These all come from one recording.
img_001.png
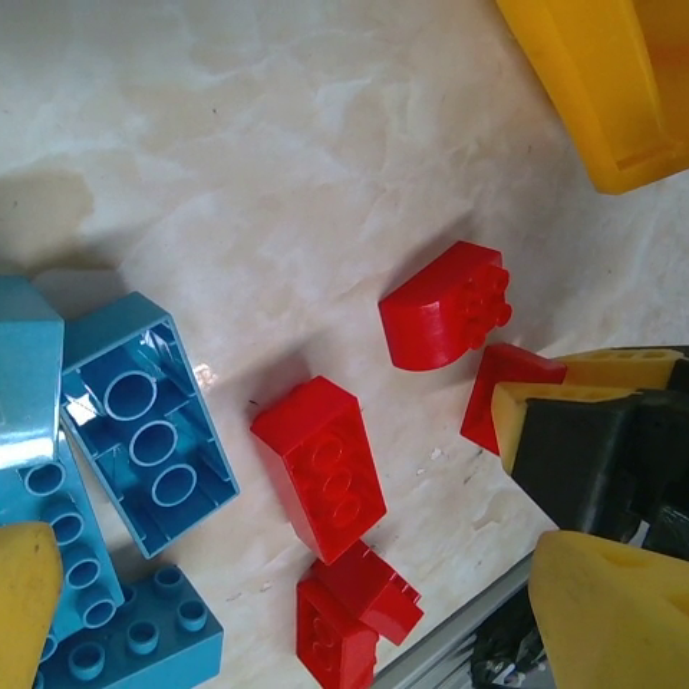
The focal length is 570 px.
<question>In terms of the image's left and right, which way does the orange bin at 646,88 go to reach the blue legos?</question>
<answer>left</answer>
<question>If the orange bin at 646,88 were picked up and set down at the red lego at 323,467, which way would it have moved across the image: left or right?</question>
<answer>left</answer>
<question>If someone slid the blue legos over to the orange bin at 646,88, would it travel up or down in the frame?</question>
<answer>up</answer>
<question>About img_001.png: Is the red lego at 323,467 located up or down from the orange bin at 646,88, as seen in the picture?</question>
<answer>down</answer>
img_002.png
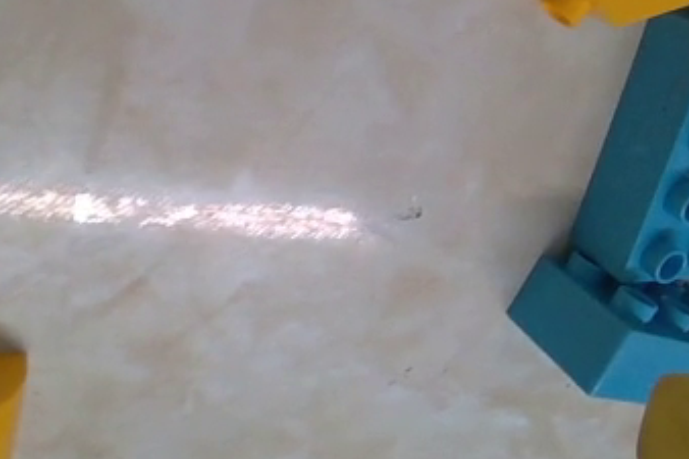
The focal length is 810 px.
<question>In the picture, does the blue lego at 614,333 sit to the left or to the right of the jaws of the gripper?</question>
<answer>right</answer>
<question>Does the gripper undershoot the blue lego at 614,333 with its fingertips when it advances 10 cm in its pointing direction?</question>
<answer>no</answer>
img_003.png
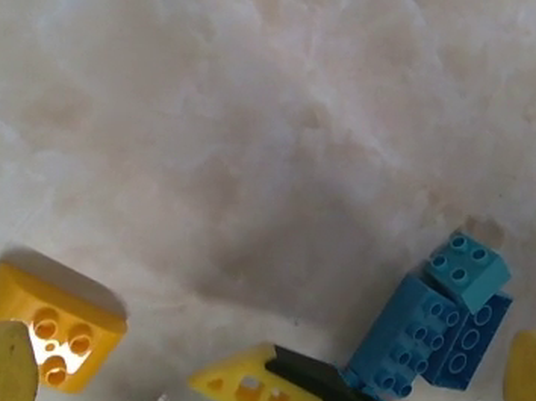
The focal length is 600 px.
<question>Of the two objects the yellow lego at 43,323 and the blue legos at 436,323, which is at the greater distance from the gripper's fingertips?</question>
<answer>the blue legos</answer>
